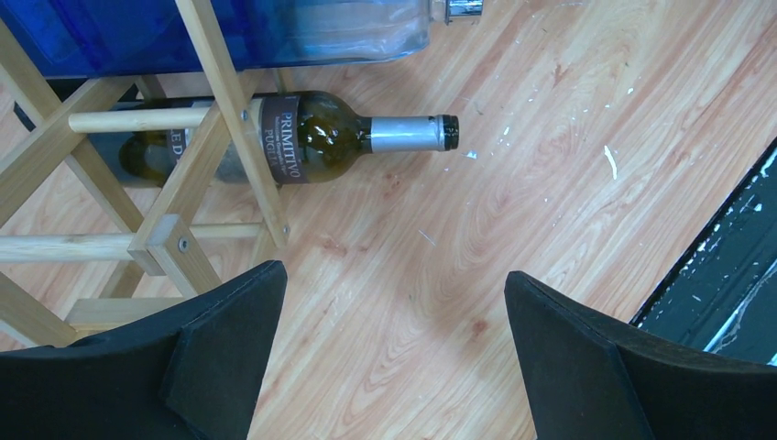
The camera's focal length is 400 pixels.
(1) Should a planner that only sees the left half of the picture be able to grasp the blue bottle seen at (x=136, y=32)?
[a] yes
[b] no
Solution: [a] yes
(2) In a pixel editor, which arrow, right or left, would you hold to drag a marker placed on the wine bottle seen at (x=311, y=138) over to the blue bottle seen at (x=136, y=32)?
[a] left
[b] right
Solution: [a] left
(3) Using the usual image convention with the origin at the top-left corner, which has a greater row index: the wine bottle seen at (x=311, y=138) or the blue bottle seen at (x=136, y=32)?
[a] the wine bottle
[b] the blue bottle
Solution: [a] the wine bottle
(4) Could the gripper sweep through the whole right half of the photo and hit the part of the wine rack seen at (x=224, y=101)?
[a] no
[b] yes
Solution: [a] no
